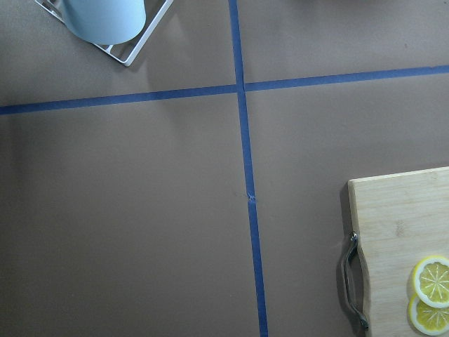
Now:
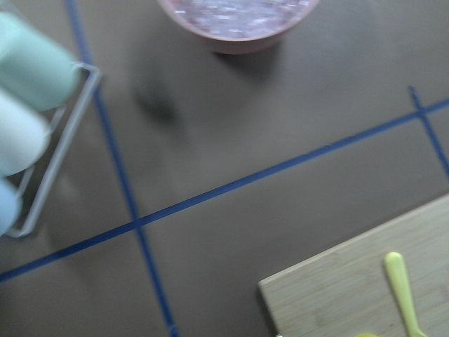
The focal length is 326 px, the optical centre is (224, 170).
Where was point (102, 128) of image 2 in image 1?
out of view
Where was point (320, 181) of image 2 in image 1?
[441, 99]
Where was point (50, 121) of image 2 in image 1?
out of view
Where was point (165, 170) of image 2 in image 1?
[284, 40]
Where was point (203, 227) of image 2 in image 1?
[307, 110]
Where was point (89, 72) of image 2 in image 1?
out of view
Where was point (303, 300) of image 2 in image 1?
[389, 208]
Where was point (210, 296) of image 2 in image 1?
[295, 180]
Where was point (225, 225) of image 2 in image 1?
[330, 115]
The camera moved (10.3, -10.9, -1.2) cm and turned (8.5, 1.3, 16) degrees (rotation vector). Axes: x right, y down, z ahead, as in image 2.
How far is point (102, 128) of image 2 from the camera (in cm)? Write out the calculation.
Match in image 1: out of view, so can't triangulate
Estimated depth ≈ 43.5 cm
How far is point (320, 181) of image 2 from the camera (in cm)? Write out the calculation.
Match in image 1: (441, 99)
Lens distortion: small
Without the rotation = (441, 99) rotated by (-8.5, -1.3, -16) degrees = (404, 95)
Disparity in y = 95 − 181 = -86 px
Pixels from centre = 95 − 170 = -75 px
Depth = (focal length × move down − pixels from centre × move ahead) / disparity = (326 × (-10.9) − (-75) × (-1.2)) / (-86) = (-3553.4 − 90) / (-86) = -3643.4 / (-86) = 42.4 cm
